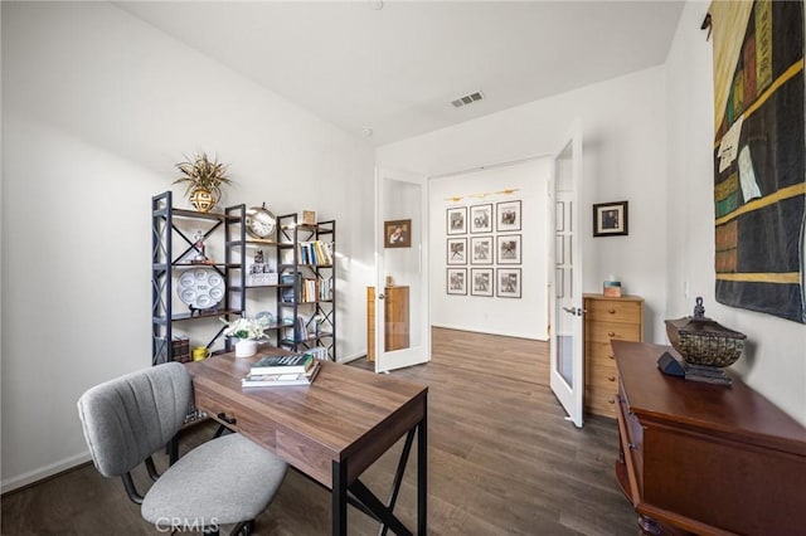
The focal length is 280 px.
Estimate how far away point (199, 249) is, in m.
2.350
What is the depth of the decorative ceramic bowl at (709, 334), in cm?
106.9
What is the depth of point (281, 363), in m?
1.427
